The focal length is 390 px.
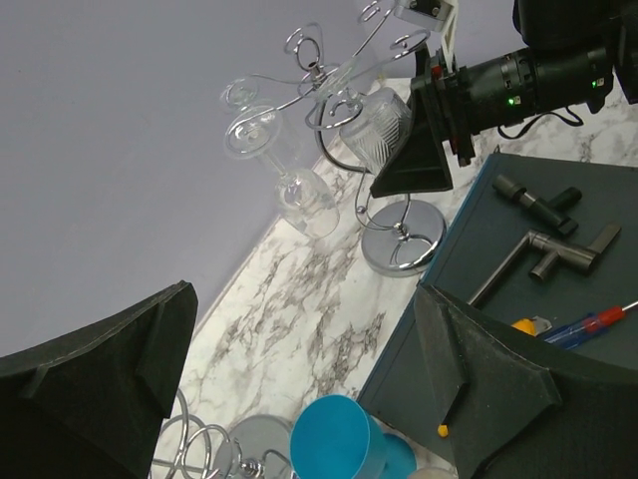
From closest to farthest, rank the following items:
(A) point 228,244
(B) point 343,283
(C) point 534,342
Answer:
(C) point 534,342, (B) point 343,283, (A) point 228,244

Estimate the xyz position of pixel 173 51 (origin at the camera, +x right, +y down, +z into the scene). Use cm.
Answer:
(-23.7, -30.8, 61.8)

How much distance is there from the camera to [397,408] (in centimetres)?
47.2

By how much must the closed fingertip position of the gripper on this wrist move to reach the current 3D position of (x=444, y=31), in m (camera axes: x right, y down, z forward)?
(0.103, -0.188, 0.158)

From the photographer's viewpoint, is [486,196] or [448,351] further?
[486,196]

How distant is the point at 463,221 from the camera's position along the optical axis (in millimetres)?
580

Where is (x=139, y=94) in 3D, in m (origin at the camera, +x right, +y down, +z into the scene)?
(-0.282, -0.230, 0.595)

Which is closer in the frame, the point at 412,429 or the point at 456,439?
the point at 456,439

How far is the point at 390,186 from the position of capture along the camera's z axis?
1.245 feet

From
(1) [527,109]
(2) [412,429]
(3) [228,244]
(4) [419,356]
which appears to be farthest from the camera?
(3) [228,244]

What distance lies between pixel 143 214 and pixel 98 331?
604mm

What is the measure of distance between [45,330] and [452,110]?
0.626 m

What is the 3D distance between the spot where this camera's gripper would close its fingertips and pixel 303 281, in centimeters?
56.4

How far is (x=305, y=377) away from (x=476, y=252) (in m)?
0.313

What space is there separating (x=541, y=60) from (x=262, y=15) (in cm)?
57.5

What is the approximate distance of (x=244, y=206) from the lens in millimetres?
793

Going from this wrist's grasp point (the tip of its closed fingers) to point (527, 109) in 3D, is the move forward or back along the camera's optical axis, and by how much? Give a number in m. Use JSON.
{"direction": "forward", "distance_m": 0.174}

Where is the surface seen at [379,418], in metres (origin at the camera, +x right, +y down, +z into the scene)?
(0.070, 0.212, 0.475)

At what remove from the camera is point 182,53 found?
2.064 feet

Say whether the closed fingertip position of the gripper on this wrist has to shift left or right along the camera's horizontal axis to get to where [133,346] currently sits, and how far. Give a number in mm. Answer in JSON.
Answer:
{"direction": "left", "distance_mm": 43}

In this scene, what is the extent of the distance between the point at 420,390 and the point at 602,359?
0.196m

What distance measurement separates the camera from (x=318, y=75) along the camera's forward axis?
422mm

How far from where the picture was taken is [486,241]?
544mm

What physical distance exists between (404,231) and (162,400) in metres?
0.557

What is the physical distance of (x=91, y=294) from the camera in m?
0.612

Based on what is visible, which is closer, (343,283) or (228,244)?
(343,283)

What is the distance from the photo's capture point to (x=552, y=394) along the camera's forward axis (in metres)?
0.064
